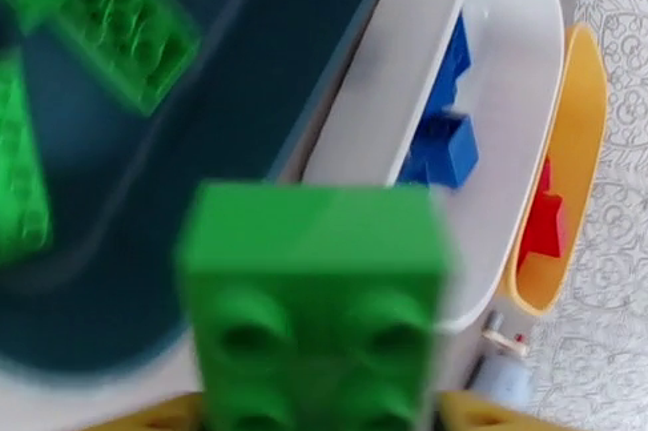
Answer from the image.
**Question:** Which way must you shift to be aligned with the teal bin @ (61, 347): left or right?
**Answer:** Left.

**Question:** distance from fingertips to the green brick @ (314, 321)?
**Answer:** 0.040m.

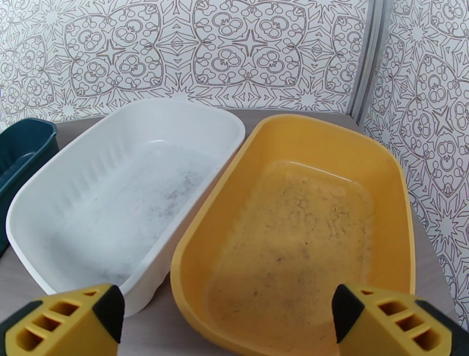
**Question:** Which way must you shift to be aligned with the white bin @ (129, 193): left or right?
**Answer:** Left.

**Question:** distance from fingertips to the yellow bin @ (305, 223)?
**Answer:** 0.162m.

